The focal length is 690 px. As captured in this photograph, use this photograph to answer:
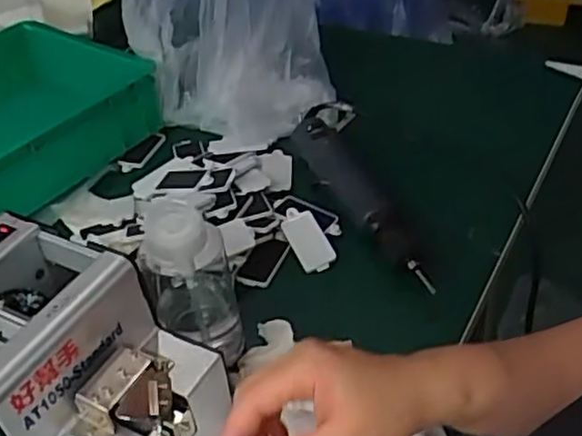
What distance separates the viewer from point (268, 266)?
62.5 centimetres

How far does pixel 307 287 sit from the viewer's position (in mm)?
627

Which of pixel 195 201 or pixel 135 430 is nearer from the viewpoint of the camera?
pixel 135 430

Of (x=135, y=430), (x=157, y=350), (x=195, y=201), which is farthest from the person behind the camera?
(x=195, y=201)

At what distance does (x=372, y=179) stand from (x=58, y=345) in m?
0.555

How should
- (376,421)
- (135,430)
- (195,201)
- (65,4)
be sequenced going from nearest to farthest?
(376,421) < (135,430) < (195,201) < (65,4)

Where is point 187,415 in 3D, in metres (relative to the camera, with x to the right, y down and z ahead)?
(-0.066, 0.126, 0.440)

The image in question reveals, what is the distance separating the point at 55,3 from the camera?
1.017 meters

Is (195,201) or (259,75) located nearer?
(195,201)

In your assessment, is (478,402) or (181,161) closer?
(478,402)

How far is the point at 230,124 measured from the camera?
760 millimetres

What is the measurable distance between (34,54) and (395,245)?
0.501 m

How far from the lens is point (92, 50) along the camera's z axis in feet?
2.599

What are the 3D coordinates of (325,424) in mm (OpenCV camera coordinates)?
(19, 115, 380)

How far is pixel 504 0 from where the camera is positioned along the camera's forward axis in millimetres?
2378

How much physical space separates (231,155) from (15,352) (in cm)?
38.1

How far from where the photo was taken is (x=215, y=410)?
1.581 ft

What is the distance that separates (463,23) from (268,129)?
1.906 m

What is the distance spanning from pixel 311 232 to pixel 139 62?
29.9 cm

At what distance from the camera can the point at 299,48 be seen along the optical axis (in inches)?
31.94

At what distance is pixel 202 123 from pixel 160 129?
0.055 meters

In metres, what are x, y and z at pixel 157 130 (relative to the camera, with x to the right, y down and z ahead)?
(-0.150, -0.099, 0.788)

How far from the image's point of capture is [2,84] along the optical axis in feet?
2.735
